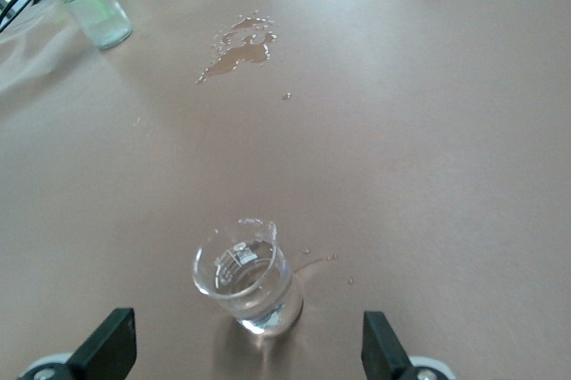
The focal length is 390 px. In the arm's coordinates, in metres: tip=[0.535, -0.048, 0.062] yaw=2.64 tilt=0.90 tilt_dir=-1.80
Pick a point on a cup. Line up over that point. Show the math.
Cup: pixel (241, 269)
Spot straight below the gripper: (301, 367)
Offset right in the picture ≈ -0.030 m
Offset up in the picture ≈ 0.054 m
Picture right, in the arm's axes = (cos(yaw), sin(yaw)) = (cos(2.64), sin(2.64)) = (-0.877, 0.481)
Picture up, in the arm's axes = (-sin(yaw), cos(yaw)) = (-0.481, -0.877)
Move = offset right × picture right + offset up × picture up = -0.030 × (-0.877, 0.481) + 0.054 × (-0.481, -0.877) = (0.000, -0.062) m
New position = tip + move = (0.535, -0.048) + (0.000, -0.062) = (0.535, -0.110) m
Distance to move = √(0.000² + (-0.062)²) = 0.062 m
Lined up before the move (within 0.02 m)? 0.062 ≥ 0.02, so no
